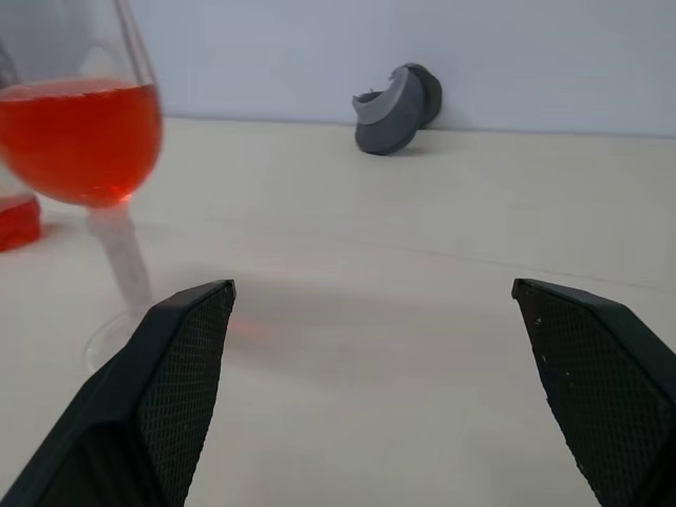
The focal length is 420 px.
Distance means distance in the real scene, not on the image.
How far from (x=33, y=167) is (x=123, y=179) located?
33 millimetres

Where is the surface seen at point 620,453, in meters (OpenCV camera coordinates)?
(0.046, 0.033, 0.066)

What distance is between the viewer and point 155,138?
0.635ft

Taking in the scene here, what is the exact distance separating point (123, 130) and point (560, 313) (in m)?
0.174

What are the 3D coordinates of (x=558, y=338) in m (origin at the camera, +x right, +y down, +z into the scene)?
(0.046, 0.018, 0.084)

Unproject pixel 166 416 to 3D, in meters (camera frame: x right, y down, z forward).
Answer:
(-0.025, 0.026, 0.064)

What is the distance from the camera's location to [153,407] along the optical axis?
0.197 ft

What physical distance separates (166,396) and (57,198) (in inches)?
6.29

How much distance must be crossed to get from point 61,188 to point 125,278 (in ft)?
0.184

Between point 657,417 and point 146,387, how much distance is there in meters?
0.073

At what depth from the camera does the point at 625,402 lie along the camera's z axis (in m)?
0.065

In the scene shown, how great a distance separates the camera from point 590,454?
72 millimetres

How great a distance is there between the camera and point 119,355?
2.54 inches

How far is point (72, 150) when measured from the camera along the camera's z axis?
0.167 metres

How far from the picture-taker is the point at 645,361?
0.207 ft

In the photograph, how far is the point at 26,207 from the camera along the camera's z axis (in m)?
0.368

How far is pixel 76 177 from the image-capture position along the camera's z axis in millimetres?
174
